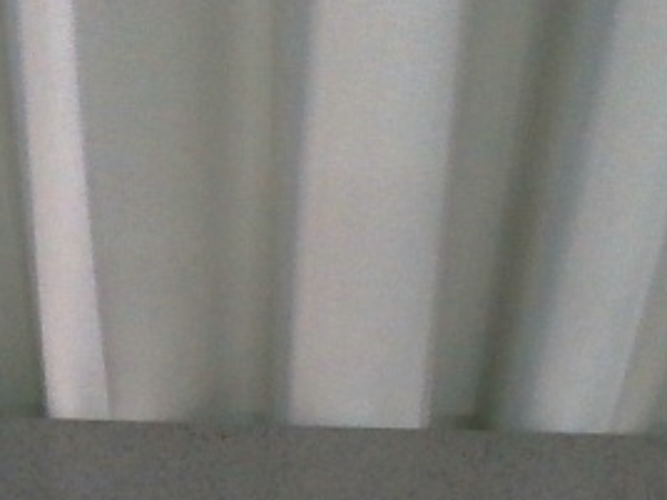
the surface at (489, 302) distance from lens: 685 millimetres
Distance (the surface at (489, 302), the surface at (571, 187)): 100 millimetres
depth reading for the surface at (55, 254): 593 millimetres
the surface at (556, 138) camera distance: 627 millimetres
